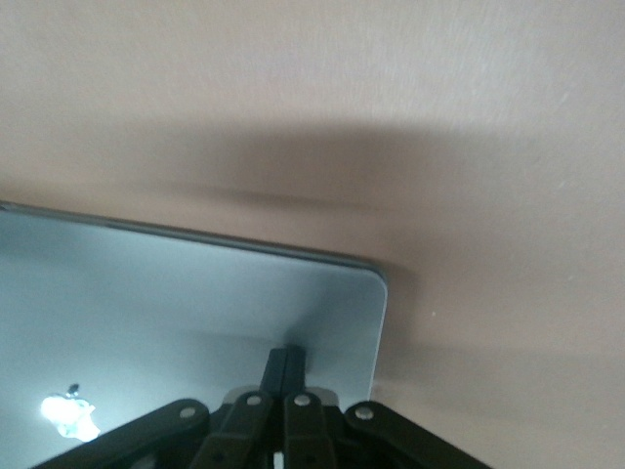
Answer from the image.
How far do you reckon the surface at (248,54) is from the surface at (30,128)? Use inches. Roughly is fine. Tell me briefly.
The real-world distance between the surface at (248,54) and the surface at (30,128) is approximately 4 in.
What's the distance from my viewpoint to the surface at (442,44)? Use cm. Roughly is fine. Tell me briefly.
From where the picture was taken, the surface at (442,44) is about 13 cm away.
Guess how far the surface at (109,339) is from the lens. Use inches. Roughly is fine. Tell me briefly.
Seen from the camera, the surface at (109,339) lies at a depth of 7 in.
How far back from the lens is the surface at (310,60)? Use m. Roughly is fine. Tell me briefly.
The distance between the lens and the surface at (310,60) is 0.14 m.
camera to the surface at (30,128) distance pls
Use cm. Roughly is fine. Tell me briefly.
Relative to the camera, the surface at (30,128) sits at a depth of 17 cm.
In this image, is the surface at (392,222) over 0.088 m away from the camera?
yes
